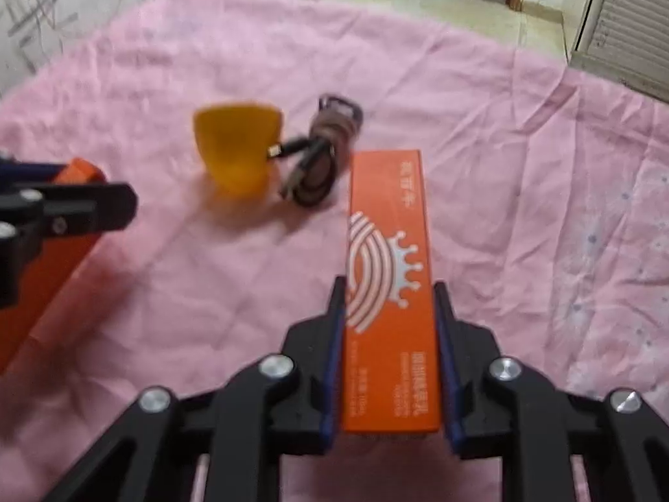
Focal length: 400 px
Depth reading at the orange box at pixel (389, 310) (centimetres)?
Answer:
10.1 cm
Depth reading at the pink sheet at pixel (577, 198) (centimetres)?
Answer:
17.6 cm
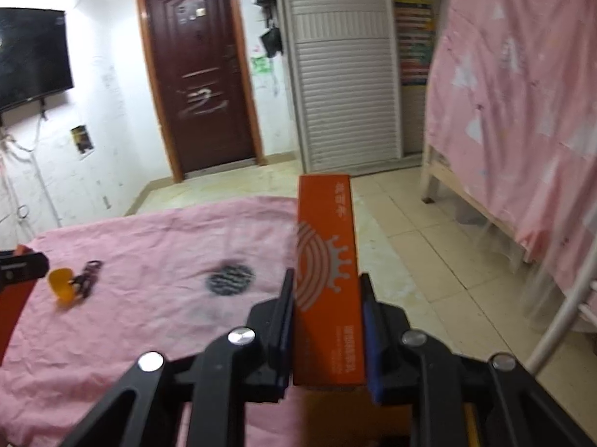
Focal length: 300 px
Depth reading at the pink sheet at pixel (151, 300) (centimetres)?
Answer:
26.2 cm
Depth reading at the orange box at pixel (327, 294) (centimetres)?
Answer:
10.2 cm
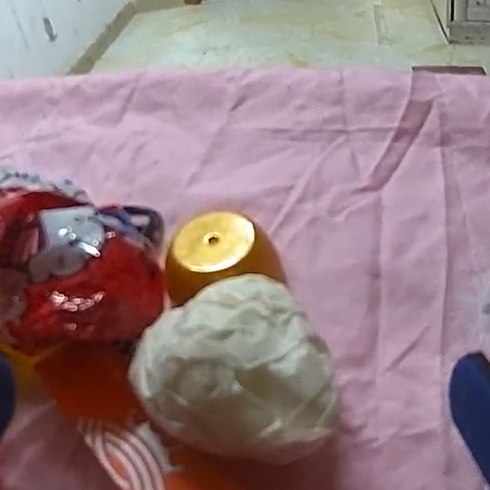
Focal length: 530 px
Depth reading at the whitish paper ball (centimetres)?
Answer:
11.3 cm
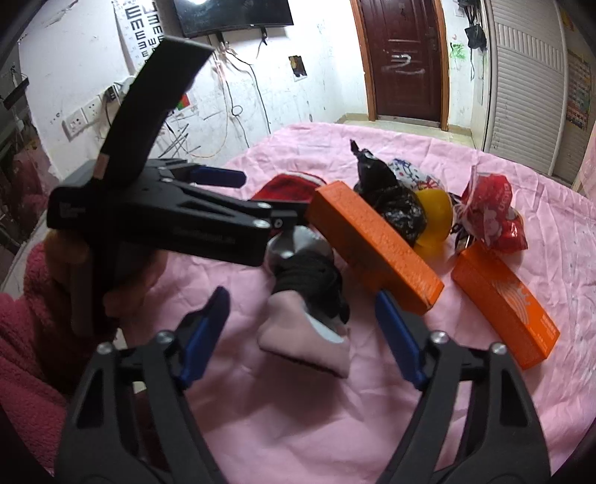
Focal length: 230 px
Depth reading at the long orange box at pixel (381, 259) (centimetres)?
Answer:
11.0 cm
